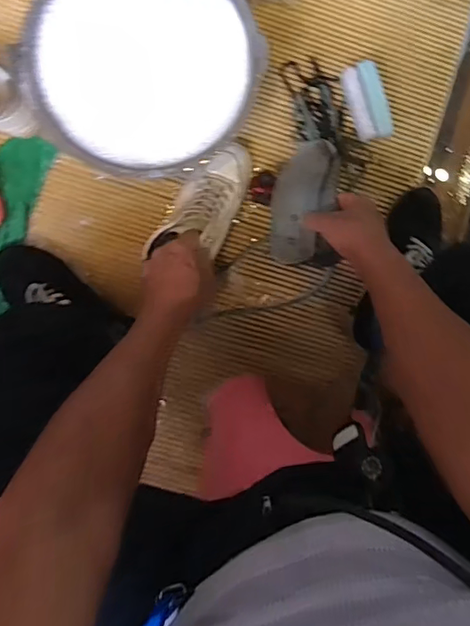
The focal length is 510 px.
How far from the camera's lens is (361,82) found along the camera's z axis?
684 mm

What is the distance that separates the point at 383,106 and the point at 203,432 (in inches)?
21.90

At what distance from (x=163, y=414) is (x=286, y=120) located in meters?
0.478

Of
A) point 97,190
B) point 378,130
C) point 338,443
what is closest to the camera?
point 338,443

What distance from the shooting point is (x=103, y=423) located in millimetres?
435

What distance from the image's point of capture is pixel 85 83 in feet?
2.027

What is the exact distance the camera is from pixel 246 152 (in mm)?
745

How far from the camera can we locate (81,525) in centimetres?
38.7

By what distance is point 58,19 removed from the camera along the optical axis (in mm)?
589

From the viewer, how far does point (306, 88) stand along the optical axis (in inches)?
28.91

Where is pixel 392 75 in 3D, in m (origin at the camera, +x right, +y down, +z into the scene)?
(0.253, -0.382, 0.736)

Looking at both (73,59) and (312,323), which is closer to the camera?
(73,59)

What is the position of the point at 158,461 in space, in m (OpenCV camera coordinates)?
(-0.102, 0.198, 0.810)

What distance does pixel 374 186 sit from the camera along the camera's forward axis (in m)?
0.763

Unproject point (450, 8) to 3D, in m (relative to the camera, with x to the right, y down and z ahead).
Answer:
(0.347, -0.488, 0.700)

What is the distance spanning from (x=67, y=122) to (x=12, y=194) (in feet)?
0.784

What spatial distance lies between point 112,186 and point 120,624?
53.3cm

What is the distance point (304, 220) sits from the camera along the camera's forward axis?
65.0 centimetres

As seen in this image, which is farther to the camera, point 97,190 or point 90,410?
point 97,190

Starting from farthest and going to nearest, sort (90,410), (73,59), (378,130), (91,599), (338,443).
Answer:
(378,130) > (73,59) > (338,443) > (90,410) > (91,599)

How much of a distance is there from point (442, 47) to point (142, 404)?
685 millimetres

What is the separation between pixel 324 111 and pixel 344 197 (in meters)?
0.195
